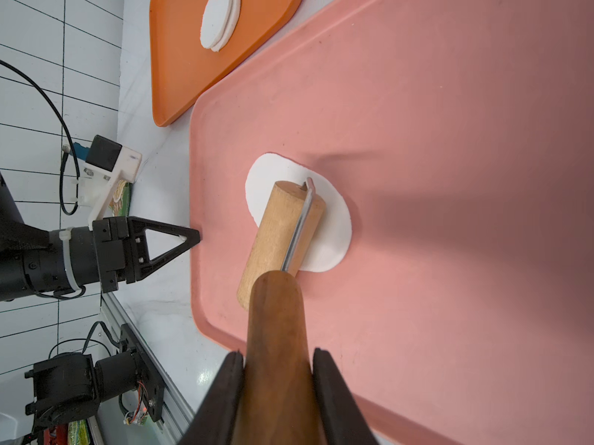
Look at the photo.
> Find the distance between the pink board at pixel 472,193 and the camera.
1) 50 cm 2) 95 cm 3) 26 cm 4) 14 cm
4
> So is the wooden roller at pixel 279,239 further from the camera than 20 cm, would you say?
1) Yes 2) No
2
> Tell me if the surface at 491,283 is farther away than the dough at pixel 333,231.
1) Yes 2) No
2
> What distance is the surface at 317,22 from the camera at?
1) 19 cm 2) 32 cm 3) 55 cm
1
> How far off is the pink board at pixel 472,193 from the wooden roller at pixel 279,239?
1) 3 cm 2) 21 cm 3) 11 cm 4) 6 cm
3
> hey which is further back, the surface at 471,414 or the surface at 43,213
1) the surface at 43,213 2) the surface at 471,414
1
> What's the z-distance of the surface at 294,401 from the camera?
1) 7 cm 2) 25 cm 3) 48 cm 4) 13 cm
1
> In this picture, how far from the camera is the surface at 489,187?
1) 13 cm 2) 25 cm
1
